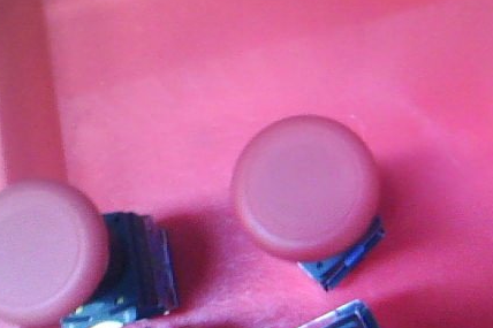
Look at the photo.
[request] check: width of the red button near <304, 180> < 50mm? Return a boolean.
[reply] true
